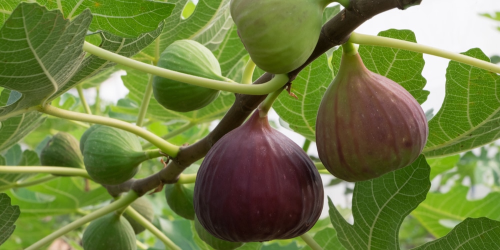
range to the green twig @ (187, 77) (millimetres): 327
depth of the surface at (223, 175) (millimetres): 317
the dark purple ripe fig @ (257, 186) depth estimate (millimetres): 310
